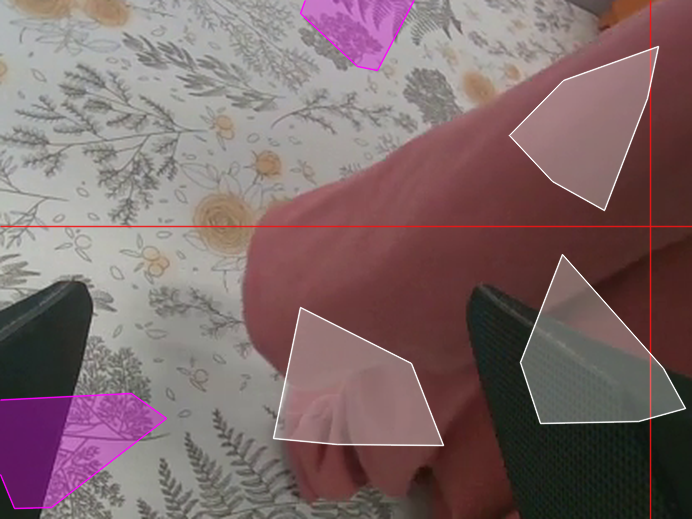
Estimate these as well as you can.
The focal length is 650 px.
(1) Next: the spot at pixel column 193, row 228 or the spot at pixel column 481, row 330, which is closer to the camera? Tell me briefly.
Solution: The spot at pixel column 481, row 330, it seems.
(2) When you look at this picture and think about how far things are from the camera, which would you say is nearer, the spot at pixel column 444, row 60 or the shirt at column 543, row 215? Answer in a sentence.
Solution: The closer one is the shirt at column 543, row 215.
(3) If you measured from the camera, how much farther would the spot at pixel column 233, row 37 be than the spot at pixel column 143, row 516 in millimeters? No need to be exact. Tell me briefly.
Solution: Estimated 139mm.
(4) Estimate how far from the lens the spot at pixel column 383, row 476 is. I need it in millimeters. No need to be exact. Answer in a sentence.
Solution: The depth is 322mm.
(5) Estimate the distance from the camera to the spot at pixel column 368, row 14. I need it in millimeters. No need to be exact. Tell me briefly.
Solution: Somewhere near 527mm.
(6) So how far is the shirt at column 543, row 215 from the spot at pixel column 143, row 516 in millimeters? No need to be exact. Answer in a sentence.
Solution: That's roughly 229mm.
